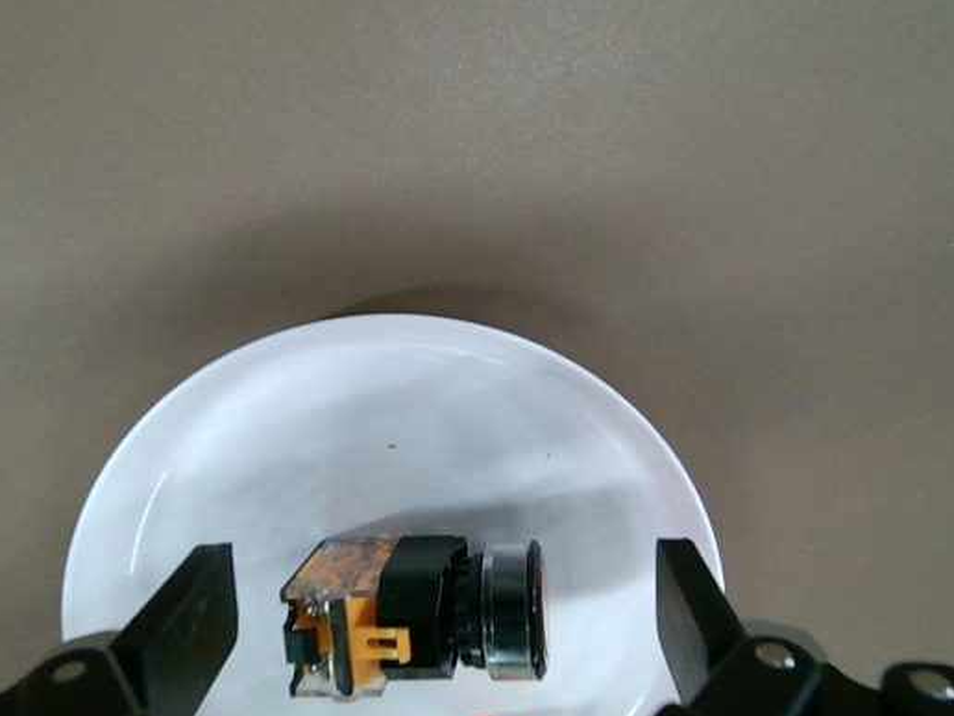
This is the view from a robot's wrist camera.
Lining up the fingers on the plate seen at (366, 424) means moving them 25 millimetres to the left and 16 millimetres up.
The gripper's remaining advance to be level with the plate is 46 millimetres.
